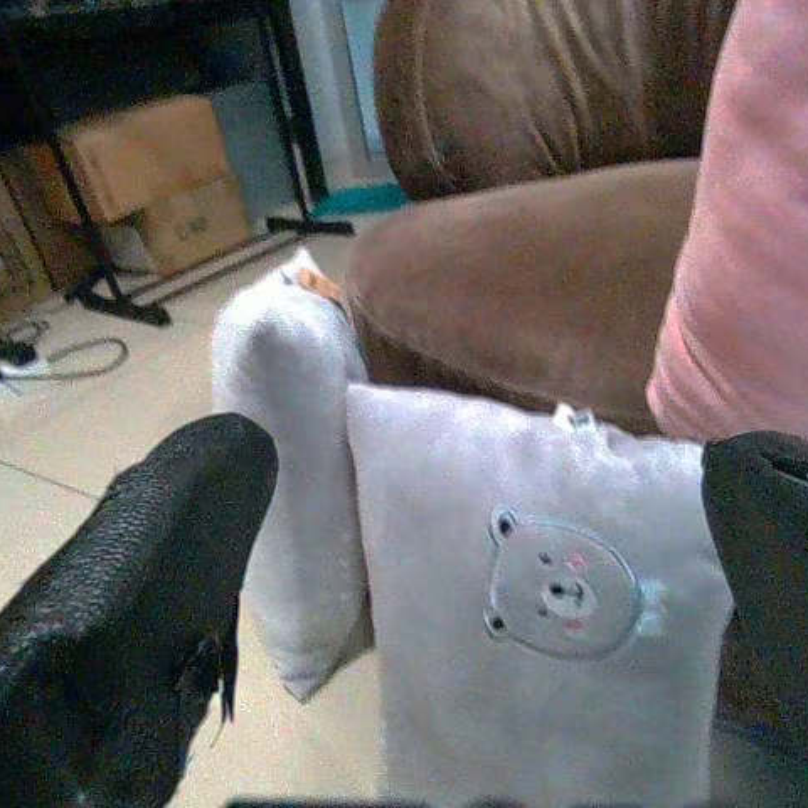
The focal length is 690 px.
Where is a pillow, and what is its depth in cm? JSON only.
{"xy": [287, 361], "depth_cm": 56.0}
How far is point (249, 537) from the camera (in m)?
0.09
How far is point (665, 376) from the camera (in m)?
0.38
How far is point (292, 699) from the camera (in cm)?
70.7
